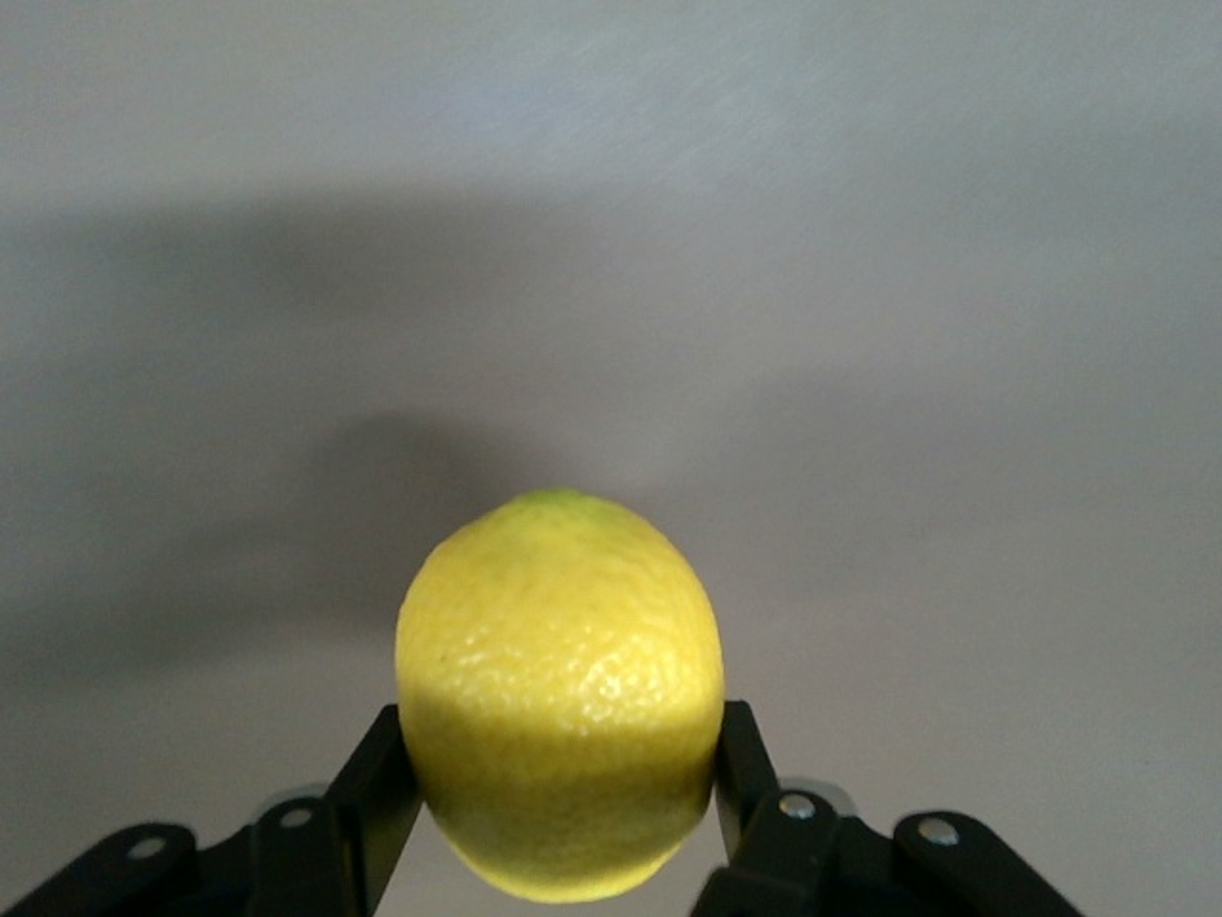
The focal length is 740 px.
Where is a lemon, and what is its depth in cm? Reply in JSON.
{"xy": [558, 648], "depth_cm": 12.1}
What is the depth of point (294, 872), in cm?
9.6
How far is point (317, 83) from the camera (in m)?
0.199
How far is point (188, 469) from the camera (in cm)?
23.2
